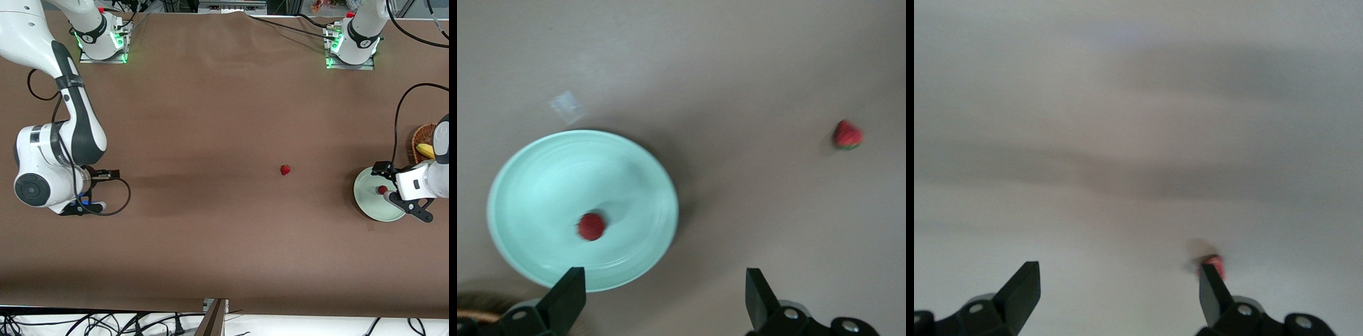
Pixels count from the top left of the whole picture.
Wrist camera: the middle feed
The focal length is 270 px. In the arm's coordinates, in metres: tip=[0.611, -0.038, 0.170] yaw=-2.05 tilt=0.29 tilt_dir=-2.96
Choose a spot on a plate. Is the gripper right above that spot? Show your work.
Plate: pixel (542, 174)
Going straight down, the gripper lands at: (649, 180)
Gap right in the image ≈ -0.117 m
Gap up in the image ≈ 0.016 m
Image right, in the arm's axes = (cos(yaw), sin(yaw)) = (cos(-2.05), sin(-2.05)) = (-0.461, -0.887)
Image up, in the arm's axes = (-sin(yaw), cos(yaw)) = (0.887, -0.461)
Move = gap right × image right + gap up × image up = -0.117 × (-0.461, -0.887) + 0.016 × (0.887, -0.461) = (0.068, 0.096) m
Target = tip + move = (0.611, -0.038) + (0.068, 0.096) = (0.679, 0.058) m
Length of the move = √(0.068² + 0.096²) = 0.118 m
Lined up (within 0.02 m)? 0.118 ≥ 0.02, so no
